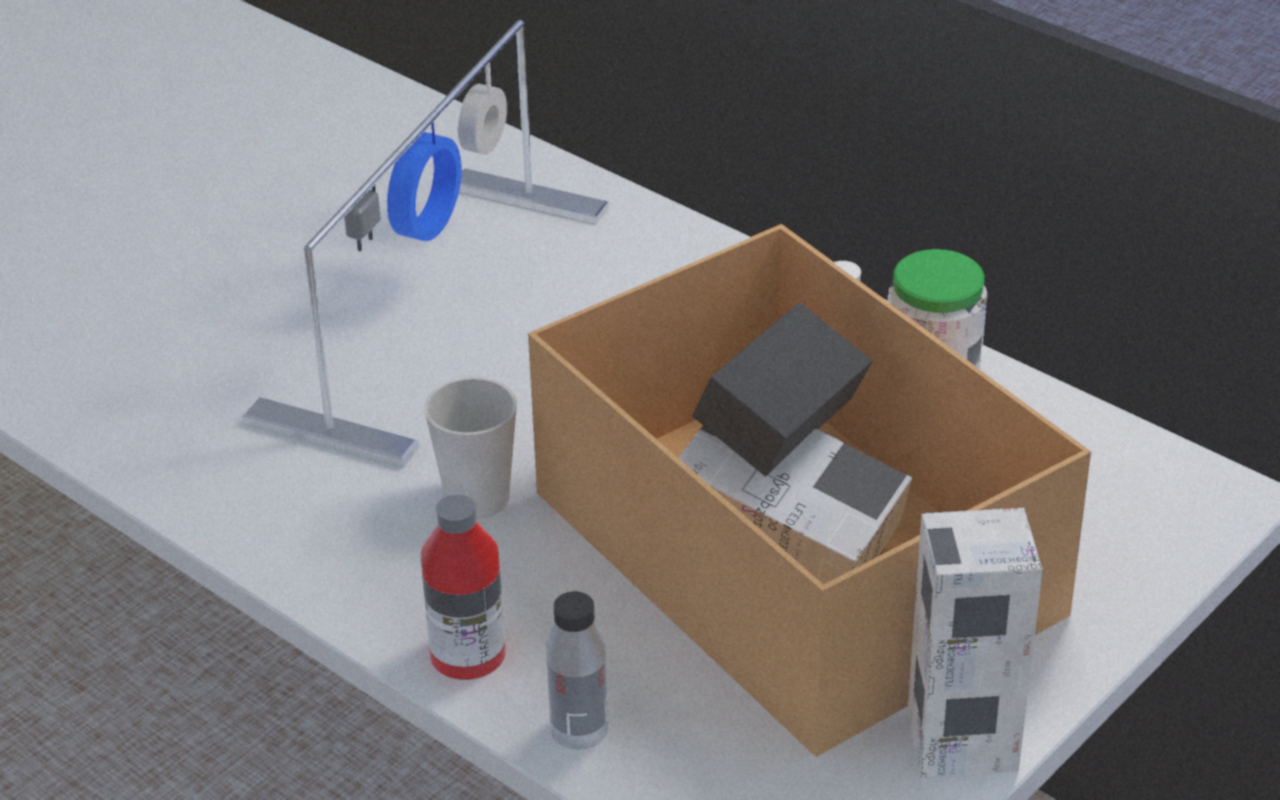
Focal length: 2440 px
Question: whats closer to the camera the charger at x=363, y=218 or the bottle at x=576, y=674
[A] the bottle [B] the charger
Answer: A

Question: Estimate depth: the box at x=781, y=388.
[A] 193 centimeters [B] 23 centimeters [C] 47 centimeters [D] 95 centimeters
Answer: A

Question: In this picture, how far from the camera is the spot at pixel x=999, y=171?
[A] 590 centimeters [B] 159 centimeters [C] 381 centimeters [D] 246 centimeters
Answer: D

Question: What's the distance to the spot at pixel x=558, y=519 from the camera position?
[A] 131 centimeters [B] 83 centimeters [C] 205 centimeters
Answer: C

